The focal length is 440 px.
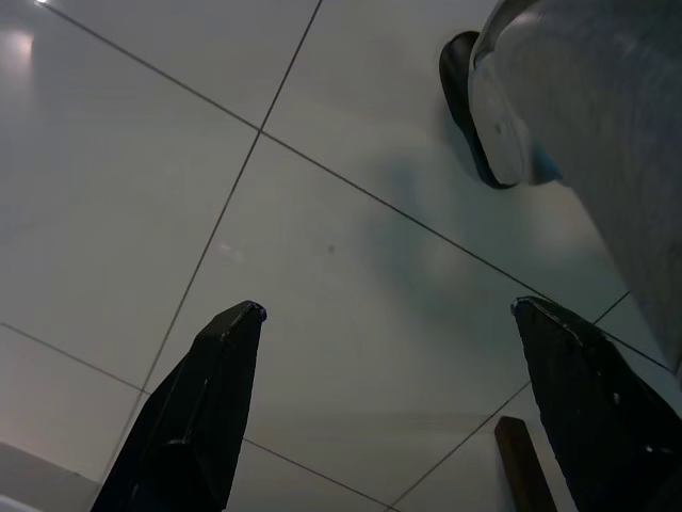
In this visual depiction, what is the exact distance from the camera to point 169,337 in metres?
0.725

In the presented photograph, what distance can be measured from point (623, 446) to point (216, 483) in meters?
0.068

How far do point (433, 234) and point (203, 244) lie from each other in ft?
1.106

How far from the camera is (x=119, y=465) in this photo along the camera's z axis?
6.4 centimetres

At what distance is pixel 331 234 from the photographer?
24.46 inches

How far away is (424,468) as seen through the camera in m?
0.827

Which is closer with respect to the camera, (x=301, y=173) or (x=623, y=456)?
(x=623, y=456)

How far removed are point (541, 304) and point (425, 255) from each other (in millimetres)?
529

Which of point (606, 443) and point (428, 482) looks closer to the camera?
point (606, 443)

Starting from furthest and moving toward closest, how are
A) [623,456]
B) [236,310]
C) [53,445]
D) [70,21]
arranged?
[53,445], [70,21], [236,310], [623,456]

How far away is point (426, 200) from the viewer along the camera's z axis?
59.1 centimetres

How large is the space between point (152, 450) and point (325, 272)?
585 mm

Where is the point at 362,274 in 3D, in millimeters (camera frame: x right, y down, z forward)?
(26, 31, 647)

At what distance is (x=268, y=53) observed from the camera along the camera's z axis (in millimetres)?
532

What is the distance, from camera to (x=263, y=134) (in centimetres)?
57.1

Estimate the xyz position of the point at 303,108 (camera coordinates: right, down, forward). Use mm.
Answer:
(-54, -185, 554)

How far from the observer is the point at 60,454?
2.775ft

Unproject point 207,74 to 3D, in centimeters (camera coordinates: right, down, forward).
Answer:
(-17.5, -22.7, 54.7)

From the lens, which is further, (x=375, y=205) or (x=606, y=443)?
(x=375, y=205)

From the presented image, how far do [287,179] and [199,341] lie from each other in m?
0.522

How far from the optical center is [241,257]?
0.647m

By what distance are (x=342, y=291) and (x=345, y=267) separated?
0.044m

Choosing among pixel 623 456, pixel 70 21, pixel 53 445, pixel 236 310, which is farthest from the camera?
pixel 53 445
